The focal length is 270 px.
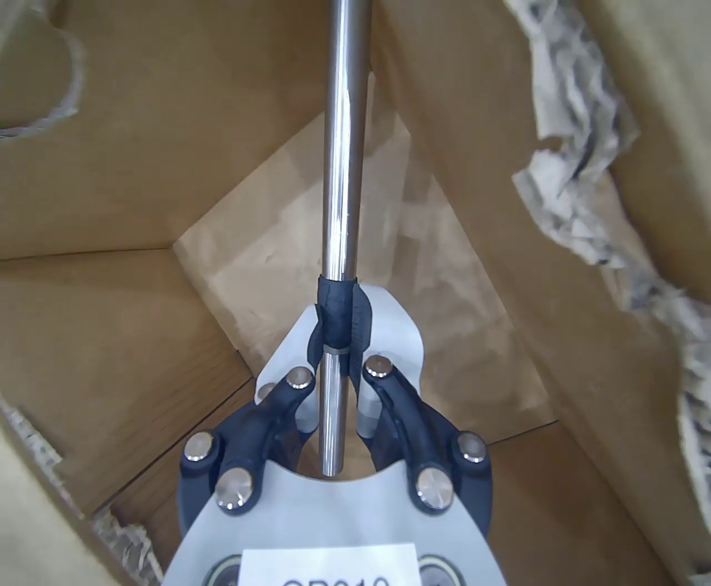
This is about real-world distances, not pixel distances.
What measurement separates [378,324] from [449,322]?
12.5 centimetres

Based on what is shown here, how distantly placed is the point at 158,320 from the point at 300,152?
171 millimetres

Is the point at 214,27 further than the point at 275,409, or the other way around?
the point at 214,27

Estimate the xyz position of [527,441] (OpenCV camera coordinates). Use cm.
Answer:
(13.4, 10.8, 19.4)

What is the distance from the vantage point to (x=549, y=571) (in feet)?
0.381

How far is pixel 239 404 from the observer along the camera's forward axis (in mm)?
235

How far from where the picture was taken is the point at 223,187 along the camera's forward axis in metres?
0.212

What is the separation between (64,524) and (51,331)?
10.3 centimetres

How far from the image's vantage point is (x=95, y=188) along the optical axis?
0.463 ft

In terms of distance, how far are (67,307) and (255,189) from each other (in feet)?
0.489

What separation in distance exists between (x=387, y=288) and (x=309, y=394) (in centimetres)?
13.6

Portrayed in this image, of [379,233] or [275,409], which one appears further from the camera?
[379,233]

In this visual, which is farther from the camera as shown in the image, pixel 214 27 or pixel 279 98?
pixel 279 98

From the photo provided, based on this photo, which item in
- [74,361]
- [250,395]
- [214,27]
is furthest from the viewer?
[250,395]

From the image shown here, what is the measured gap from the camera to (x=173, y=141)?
143 mm

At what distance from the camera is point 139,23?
0.275ft

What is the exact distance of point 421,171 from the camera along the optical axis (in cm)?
18.4

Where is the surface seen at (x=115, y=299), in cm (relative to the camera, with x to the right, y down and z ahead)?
(-16.8, 0.3, 19.1)

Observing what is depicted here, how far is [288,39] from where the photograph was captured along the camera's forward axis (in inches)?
4.82

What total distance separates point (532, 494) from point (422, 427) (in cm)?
15.0

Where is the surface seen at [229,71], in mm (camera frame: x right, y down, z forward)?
(-57, -109, 122)

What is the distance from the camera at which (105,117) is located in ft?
0.360

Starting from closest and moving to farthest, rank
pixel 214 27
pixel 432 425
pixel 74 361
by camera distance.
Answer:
1. pixel 432 425
2. pixel 214 27
3. pixel 74 361
